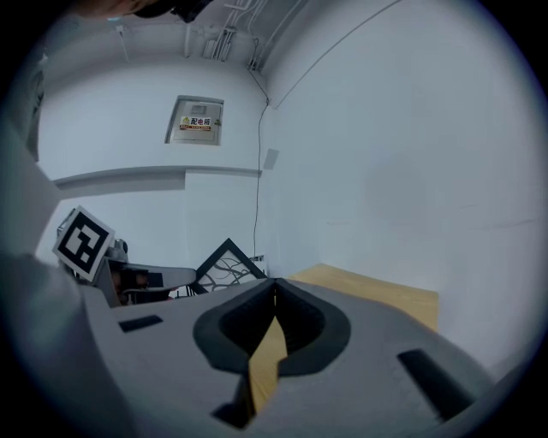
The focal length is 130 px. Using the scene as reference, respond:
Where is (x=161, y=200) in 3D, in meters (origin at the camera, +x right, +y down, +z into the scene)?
(-0.929, -0.124, 0.851)

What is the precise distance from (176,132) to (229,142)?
469mm

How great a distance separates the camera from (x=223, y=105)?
95.3cm

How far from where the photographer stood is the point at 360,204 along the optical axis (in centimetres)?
51.3

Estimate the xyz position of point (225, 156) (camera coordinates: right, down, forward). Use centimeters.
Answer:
(-40.6, -48.2, 96.7)

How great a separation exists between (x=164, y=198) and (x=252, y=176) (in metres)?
0.772

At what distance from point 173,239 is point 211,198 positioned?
47.3 centimetres

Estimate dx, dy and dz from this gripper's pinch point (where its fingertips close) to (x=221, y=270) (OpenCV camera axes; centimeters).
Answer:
(-9.1, 4.7, 10.9)

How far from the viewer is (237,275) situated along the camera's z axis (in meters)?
0.232

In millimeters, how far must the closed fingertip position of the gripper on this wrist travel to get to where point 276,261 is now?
1094

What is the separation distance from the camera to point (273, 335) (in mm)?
270

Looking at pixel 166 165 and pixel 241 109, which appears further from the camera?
pixel 241 109

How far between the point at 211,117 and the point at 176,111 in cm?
33.8

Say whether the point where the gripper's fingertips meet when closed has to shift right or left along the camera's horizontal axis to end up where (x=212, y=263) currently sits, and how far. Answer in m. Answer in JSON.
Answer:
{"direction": "left", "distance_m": 0.105}

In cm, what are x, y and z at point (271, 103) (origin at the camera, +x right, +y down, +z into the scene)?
(-4.4, -116.5, 109.6)

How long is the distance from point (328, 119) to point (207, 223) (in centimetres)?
108.4

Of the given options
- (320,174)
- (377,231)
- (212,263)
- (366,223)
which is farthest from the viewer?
(320,174)

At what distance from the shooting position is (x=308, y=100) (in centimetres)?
68.7

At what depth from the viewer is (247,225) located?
1.093 meters

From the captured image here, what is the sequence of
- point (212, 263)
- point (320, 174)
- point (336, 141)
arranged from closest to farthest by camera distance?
point (212, 263)
point (336, 141)
point (320, 174)

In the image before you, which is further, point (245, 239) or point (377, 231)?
point (245, 239)

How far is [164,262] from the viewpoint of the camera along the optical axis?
0.841m

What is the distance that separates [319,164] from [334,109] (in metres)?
0.323

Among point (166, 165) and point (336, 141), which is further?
point (166, 165)

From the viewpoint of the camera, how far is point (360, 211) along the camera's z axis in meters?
0.512

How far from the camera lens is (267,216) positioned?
117.9 cm

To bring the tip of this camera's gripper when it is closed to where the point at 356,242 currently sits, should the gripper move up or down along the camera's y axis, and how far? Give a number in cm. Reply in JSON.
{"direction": "down", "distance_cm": 7.1}
